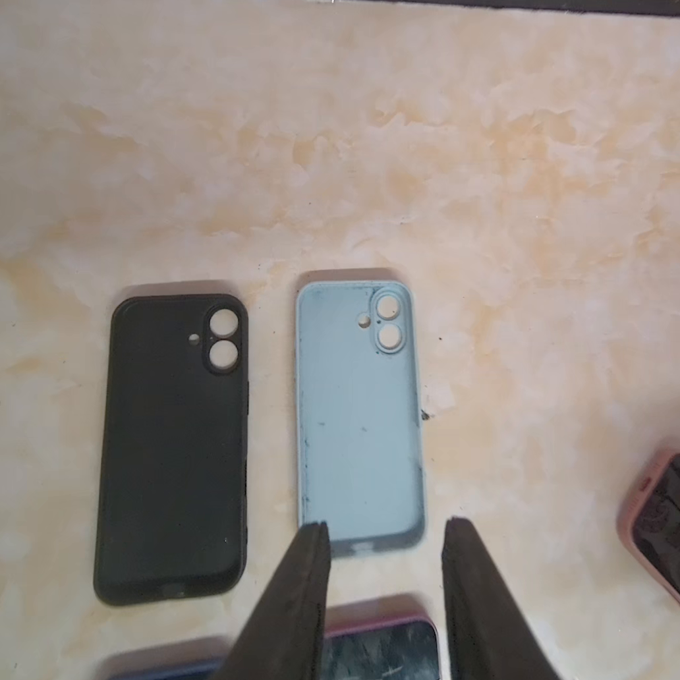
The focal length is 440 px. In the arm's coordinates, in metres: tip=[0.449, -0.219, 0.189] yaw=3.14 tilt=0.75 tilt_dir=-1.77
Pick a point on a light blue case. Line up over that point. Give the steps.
Light blue case: at (359, 443)
Where the gripper would land: (324, 471)
Gap right in the picture ≈ 0.022 m
Gap up in the picture ≈ 0.015 m
Picture right, in the arm's axes = (cos(yaw), sin(yaw)) = (cos(3.14), sin(3.14)) = (-1.000, 0.002)
Picture up, in the arm's axes = (-sin(yaw), cos(yaw)) = (-0.002, -1.000)
Move = gap right * picture right + gap up * picture up = 0.022 * (-1.000, 0.002) + 0.015 * (-0.002, -1.000) = (-0.022, -0.015) m
Target = tip + move = (0.449, -0.219) + (-0.022, -0.015) = (0.427, -0.234) m
Distance to move = sqrt((-0.022)^2 + (-0.015)^2) = 0.027 m
Lined up before moving (within 0.02 m)? 0.027 >= 0.02, so no
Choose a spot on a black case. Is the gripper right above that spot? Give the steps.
Black case: at (170, 550)
Where the gripper would land: (324, 471)
Gap right in the picture ≈ -0.080 m
Gap up in the picture ≈ -0.035 m
Picture right, in the arm's axes = (cos(yaw), sin(yaw)) = (cos(3.14), sin(3.14)) = (-1.000, 0.002)
Picture up, in the arm's axes = (-sin(yaw), cos(yaw)) = (-0.002, -1.000)
Move = gap right * picture right + gap up * picture up = -0.080 * (-1.000, 0.002) + (-0.035) * (-0.002, -1.000) = (0.080, 0.035) m
Target = tip + move = (0.449, -0.219) + (0.080, 0.035) = (0.529, -0.184) m
Distance to move = sqrt(0.080^2 + 0.035^2) = 0.087 m
Lined up (within 0.02 m)? 0.087 >= 0.02, so no
